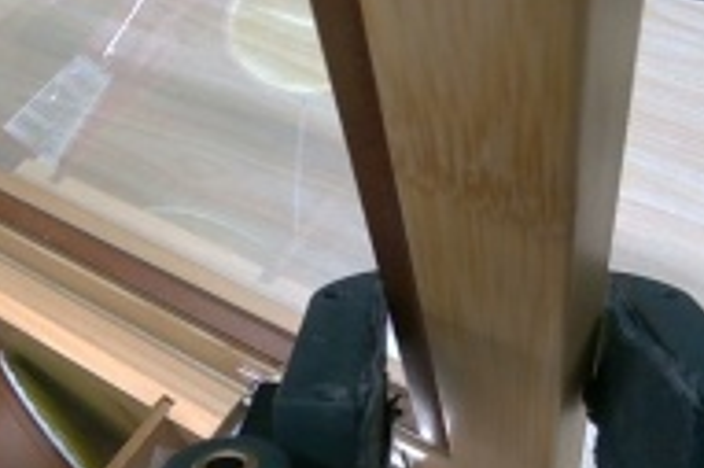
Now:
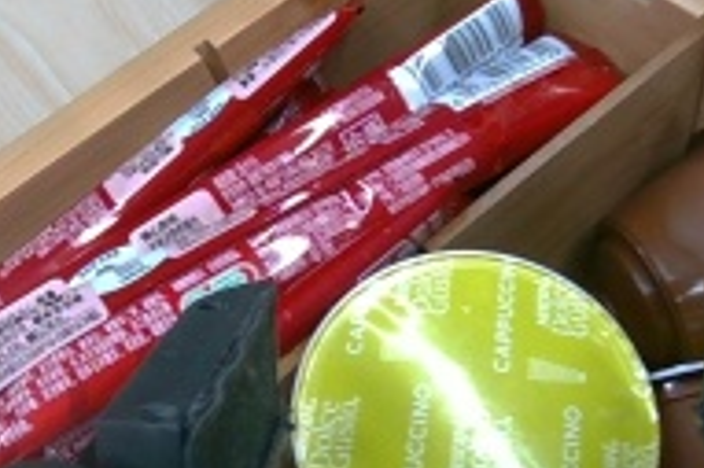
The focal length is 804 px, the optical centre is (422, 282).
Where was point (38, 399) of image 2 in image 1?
out of view
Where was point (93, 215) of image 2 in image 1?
out of view
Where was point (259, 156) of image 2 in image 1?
out of view
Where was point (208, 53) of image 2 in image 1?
out of view
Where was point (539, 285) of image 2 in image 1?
out of view
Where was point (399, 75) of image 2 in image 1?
out of view
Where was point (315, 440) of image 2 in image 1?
out of view
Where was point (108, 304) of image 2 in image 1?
out of view
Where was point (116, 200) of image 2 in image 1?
out of view
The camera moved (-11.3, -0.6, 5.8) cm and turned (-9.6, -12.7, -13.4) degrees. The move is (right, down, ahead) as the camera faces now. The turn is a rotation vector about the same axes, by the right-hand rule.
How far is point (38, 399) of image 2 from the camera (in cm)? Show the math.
Same point in image 1: out of view, so can't triangulate
Estimated depth ≈ 12.1 cm
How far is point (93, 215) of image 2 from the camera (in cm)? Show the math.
Same point in image 1: out of view, so can't triangulate
Estimated depth ≈ 14.8 cm
